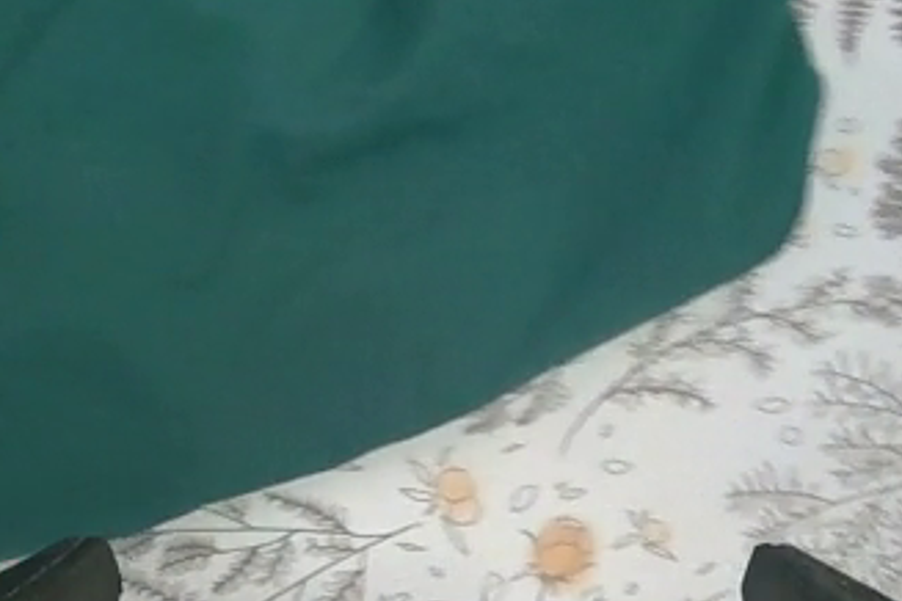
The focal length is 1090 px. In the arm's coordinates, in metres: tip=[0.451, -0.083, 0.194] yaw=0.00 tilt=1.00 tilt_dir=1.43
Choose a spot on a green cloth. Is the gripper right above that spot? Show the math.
Green cloth: at (213, 125)
Where the gripper would land: (316, 562)
Error right in the image ≈ -0.032 m
Error up in the image ≈ 0.109 m
Image right, in the arm's axes = (cos(yaw), sin(yaw)) = (cos(0.00), sin(0.00)) = (1.000, 0.000)
Image up, in the arm's axes = (-sin(yaw), cos(yaw)) = (0.000, 1.000)
Move = error right × image right + error up × image up = -0.032 × (1.000, 0.000) + 0.109 × (0.000, 1.000) = (-0.032, 0.109) m
Target = tip + move = (0.451, -0.083) + (-0.032, 0.109) = (0.419, 0.026) m
Distance to move = √((-0.032)² + 0.109²) = 0.114 m
Lined up (within 0.02 m)? 0.114 ≥ 0.02, so no
